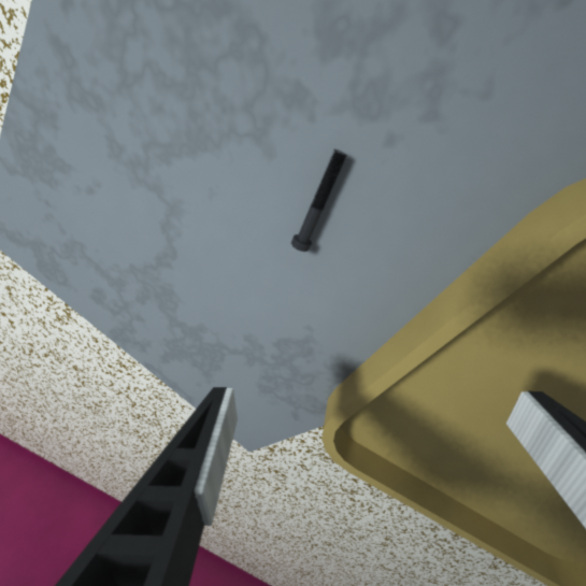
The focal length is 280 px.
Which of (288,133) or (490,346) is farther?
(490,346)

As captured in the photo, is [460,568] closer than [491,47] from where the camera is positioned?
No

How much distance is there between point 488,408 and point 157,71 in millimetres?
227

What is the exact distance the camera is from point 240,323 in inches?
6.65

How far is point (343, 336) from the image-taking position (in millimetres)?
156

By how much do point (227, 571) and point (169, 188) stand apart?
1.799ft

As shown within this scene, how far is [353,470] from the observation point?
0.181 metres

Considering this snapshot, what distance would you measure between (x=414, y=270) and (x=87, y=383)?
0.282 metres

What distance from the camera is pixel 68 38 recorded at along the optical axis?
114 mm

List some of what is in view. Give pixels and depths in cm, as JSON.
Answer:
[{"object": "bolt", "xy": [318, 202], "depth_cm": 11.6}]

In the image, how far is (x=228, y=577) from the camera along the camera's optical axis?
0.411 metres

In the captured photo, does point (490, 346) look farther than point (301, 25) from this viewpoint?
Yes

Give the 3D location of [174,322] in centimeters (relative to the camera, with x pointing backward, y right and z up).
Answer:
(-18.2, -7.8, -1.9)

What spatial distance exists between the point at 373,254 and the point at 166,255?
112 millimetres

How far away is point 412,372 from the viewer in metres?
0.153

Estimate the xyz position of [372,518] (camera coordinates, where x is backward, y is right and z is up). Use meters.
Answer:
(-0.249, 0.071, -0.204)

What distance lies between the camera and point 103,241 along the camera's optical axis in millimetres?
162

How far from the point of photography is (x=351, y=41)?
94 millimetres
